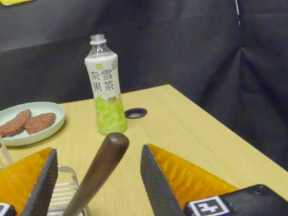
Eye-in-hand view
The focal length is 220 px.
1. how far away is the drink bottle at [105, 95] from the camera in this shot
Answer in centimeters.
38.5 centimeters
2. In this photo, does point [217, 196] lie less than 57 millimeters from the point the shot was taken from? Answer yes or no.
no
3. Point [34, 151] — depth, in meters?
0.375 meters
